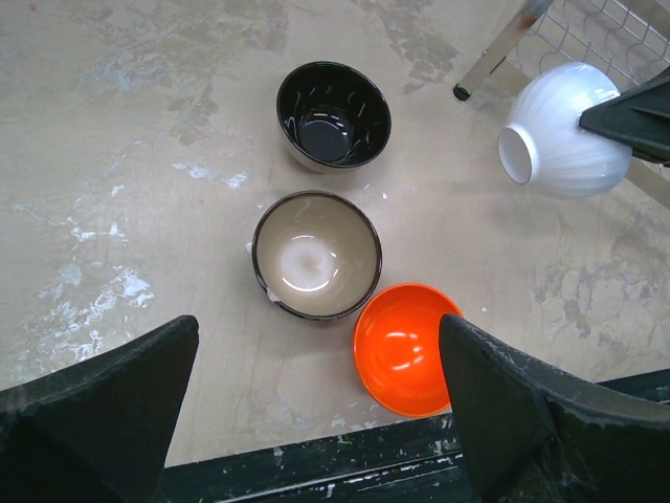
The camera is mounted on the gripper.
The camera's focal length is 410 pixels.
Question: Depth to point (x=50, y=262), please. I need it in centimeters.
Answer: 34

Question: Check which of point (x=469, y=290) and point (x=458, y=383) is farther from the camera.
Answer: point (x=469, y=290)

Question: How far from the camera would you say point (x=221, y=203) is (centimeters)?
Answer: 39

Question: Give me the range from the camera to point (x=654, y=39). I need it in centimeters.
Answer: 67

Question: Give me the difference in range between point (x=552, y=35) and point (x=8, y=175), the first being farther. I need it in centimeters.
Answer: 26

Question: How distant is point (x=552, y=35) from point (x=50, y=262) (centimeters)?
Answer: 70

